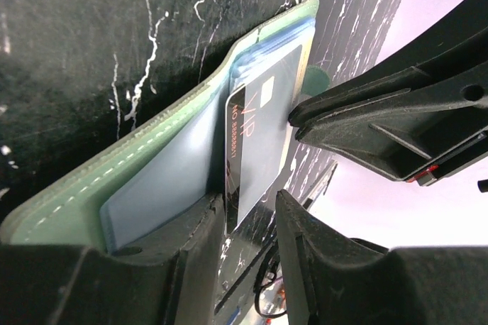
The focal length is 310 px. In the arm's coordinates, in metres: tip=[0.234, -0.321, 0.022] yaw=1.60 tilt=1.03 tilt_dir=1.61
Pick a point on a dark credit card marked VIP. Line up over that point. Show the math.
Dark credit card marked VIP: at (262, 140)
Going straight down, the gripper lands at: (245, 192)
Gap right in the picture ≈ 0.018 m
Gap up in the picture ≈ 0.020 m
Picture right, in the arm's axes = (cos(yaw), sin(yaw)) = (cos(1.60), sin(1.60)) = (-0.029, 1.000)
Picture up, in the arm's axes = (-sin(yaw), cos(yaw)) = (-1.000, -0.029)
Move = gap right · picture right + gap up · picture up = 0.018 · (-0.029, 1.000) + 0.020 · (-1.000, -0.029) = (-0.021, 0.017) m
Target = tip + move = (0.234, -0.321) + (-0.021, 0.017) = (0.213, -0.304) m
Length of the move = √((-0.021)² + 0.017²) = 0.027 m
Lined up before moving (within 0.02 m)? 0.027 ≥ 0.02, so no
